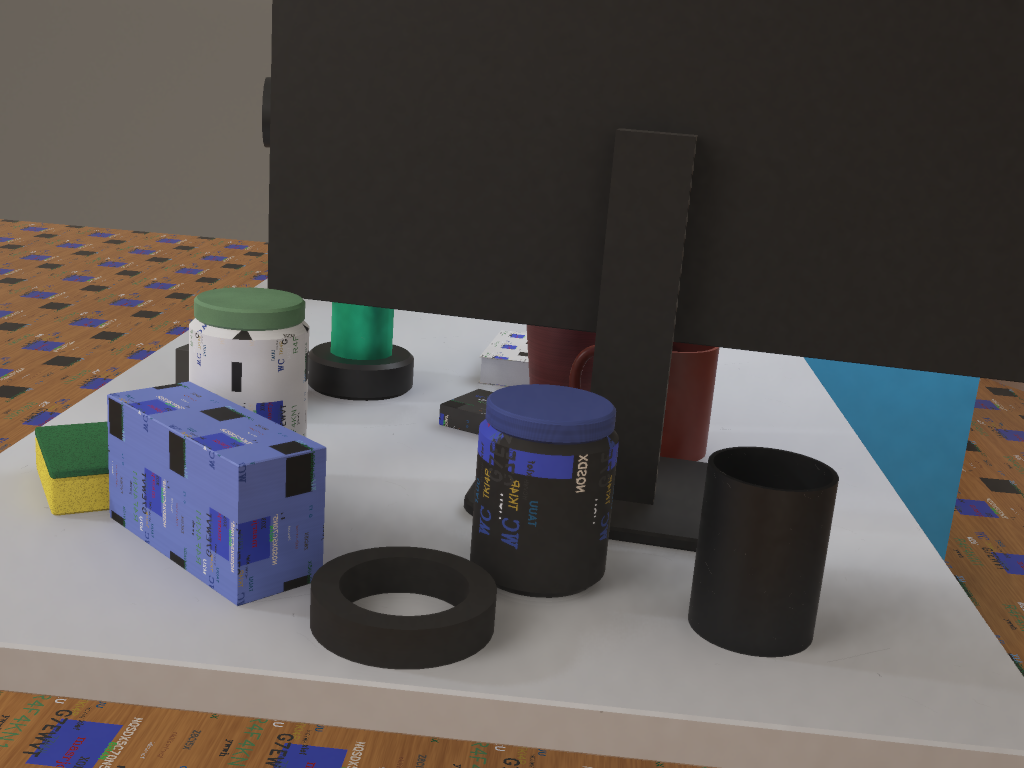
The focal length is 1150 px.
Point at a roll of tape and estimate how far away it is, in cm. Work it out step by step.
Location: (402, 633)
Endpoints: (310, 608), (495, 608)
Size in the image = 495 − 310 = 185 px
True size ≈ 10.4 cm
Depth = focal length × true size ÷ size in the image = 1150 × 10.4 ÷ 185 = 64.6 cm
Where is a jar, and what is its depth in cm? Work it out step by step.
Location: (544, 489)
Endpoints: (534, 596), (553, 385)
Size in the image = √((553 − 534)² + (596 − 385)²) = 212 px
True size ≈ 13.5 cm
Depth = focal length × true size ÷ size in the image = 1150 × 13.5 ÷ 212 = 73.2 cm
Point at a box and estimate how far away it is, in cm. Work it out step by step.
Location: (217, 489)
Endpoints: (175, 562), (248, 410)
Size in the image = √((248 − 175)² + (562 − 410)²) = 169 px
True size ≈ 10.5 cm
Depth = focal length × true size ÷ size in the image = 1150 × 10.5 ÷ 169 = 71.4 cm
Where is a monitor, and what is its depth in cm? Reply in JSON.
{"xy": [662, 186], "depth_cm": 79.7}
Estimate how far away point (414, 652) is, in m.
0.62
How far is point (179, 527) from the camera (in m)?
0.71
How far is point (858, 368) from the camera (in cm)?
188.2
